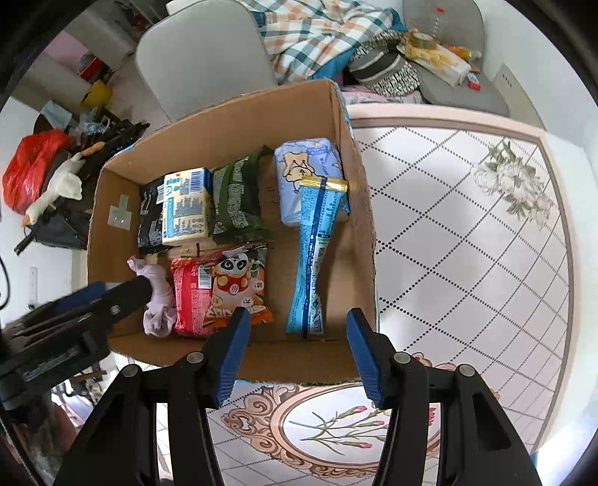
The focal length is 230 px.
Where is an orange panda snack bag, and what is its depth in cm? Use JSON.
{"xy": [237, 277], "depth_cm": 23.6}
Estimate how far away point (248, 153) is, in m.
0.271
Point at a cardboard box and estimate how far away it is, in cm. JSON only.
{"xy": [212, 137], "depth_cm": 23.2}
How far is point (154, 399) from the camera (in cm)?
6.1
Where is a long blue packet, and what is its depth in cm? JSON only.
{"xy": [322, 194], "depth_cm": 20.1}
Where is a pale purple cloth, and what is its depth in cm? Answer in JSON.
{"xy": [160, 313], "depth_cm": 23.7}
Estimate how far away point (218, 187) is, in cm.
24.0
